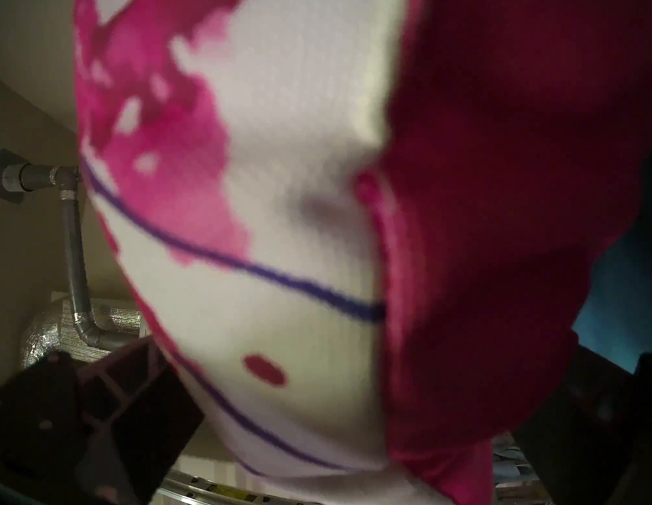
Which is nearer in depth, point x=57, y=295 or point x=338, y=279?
point x=338, y=279
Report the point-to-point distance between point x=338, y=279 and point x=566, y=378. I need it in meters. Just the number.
0.06
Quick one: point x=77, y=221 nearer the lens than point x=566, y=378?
No
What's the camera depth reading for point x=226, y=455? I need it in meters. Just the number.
1.34
